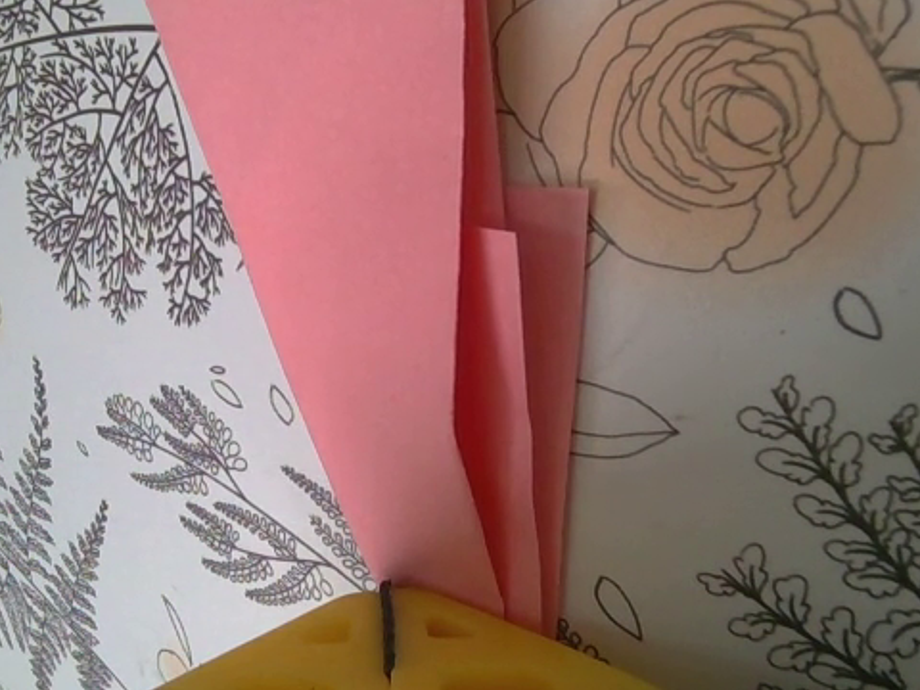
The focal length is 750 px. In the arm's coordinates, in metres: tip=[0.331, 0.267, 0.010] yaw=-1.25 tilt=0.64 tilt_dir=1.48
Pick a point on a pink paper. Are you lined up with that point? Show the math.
Pink paper: pixel (305, 0)
Spot straight below the gripper: (399, 621)
Error right in the image ≈ -0.007 m
Error up in the image ≈ 0.074 m
Image right, in the arm's axes = (cos(yaw), sin(yaw)) = (cos(-1.25), sin(-1.25)) = (0.315, -0.949)
Image up, in the arm's axes = (-sin(yaw), cos(yaw)) = (0.949, 0.315)
Move = error right × image right + error up × image up = -0.007 × (0.315, -0.949) + 0.074 × (0.949, 0.315) = (0.068, 0.030) m
New position = tip + move = (0.331, 0.267) + (0.068, 0.030) = (0.399, 0.297) m
Length of the move = √(0.068² + 0.030²) = 0.074 m
Lined up (within 0.02 m)? 0.074 ≥ 0.02, so no
